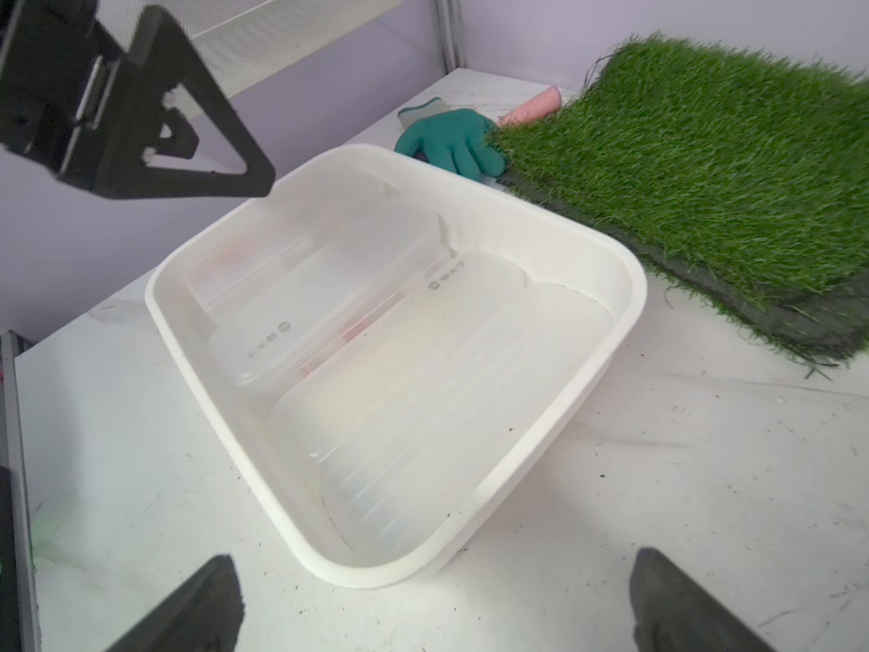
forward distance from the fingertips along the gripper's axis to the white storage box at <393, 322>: 9.3 in.
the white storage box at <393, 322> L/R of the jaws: Left.
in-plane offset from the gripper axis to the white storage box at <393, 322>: 1.2 in left; 1.8 in down.
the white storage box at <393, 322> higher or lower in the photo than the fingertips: Higher.
